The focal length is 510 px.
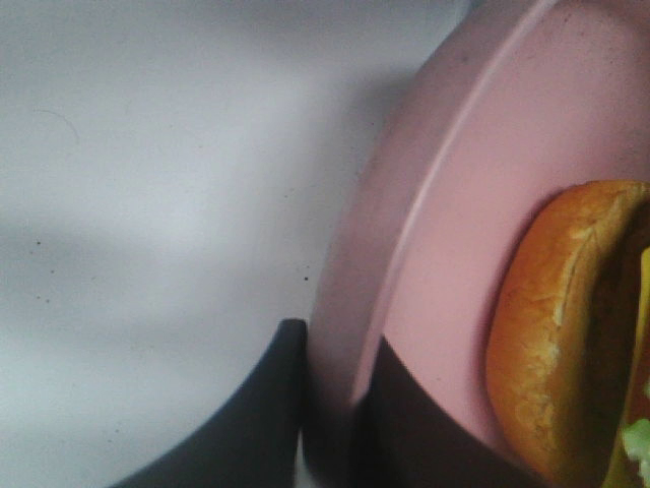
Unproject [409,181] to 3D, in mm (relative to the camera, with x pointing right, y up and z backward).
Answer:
(13, 7, -76)

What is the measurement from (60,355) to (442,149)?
0.139 metres

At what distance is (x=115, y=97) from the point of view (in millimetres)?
156

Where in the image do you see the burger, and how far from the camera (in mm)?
(559,337), 144 mm

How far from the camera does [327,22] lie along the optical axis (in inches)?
7.48

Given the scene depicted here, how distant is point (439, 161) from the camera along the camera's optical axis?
74mm

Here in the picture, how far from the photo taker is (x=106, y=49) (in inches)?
6.01

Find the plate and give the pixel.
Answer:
[457, 225]

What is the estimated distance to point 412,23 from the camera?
0.691 feet

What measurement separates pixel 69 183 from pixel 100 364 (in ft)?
0.191

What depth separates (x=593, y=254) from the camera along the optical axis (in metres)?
0.144

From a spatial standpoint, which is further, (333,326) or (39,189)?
(39,189)

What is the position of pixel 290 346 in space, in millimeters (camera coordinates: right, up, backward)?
(-7, -24, -101)

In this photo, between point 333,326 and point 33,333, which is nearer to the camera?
point 333,326

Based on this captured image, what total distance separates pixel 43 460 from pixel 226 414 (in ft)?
0.387

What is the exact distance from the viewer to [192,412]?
0.184 m

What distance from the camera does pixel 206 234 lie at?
6.96 inches

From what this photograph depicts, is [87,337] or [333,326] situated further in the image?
[87,337]

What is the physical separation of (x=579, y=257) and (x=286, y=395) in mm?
98
